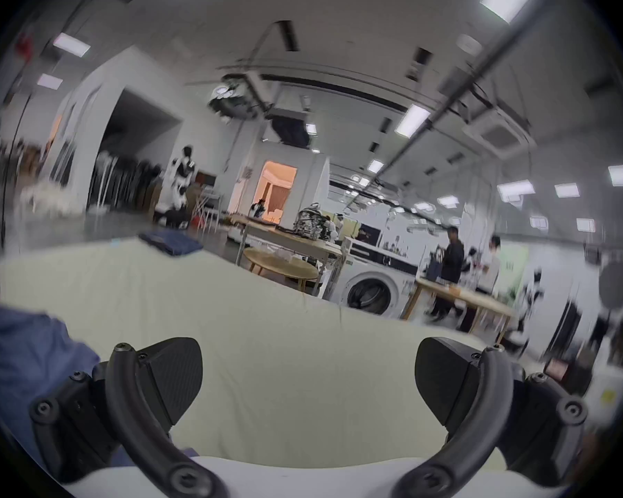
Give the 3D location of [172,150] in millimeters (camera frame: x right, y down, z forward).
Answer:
(-3336, -2357, 3577)

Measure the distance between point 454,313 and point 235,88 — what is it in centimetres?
793.0

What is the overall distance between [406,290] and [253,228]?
134.3cm

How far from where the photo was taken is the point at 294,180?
630.9 cm

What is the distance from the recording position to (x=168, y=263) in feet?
2.110

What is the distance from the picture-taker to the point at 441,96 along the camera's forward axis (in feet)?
8.946

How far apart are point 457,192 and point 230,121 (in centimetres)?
905.8

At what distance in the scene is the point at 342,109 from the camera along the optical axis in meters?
6.124

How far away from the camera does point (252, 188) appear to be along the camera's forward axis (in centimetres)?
637.8

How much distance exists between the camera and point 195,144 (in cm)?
421.1

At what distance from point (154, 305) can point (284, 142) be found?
6.804 metres

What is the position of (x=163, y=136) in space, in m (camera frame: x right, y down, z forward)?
(-3.753, -2.842, 3.529)

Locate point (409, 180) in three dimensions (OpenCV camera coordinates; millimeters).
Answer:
(4641, -3235, 8254)

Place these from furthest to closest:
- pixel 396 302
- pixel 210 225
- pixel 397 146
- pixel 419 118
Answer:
pixel 397 146 > pixel 210 225 > pixel 419 118 > pixel 396 302

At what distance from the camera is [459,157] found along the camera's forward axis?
5891mm

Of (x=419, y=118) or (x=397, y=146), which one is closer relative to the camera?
(x=419, y=118)

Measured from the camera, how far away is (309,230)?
1.677 metres

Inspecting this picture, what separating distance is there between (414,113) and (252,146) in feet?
16.048

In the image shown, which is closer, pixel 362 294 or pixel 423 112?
pixel 362 294

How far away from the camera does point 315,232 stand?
1701 millimetres

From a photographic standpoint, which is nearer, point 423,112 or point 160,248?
point 160,248

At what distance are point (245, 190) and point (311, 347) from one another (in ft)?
21.970

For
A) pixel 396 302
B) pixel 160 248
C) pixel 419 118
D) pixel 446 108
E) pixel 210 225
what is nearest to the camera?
pixel 160 248
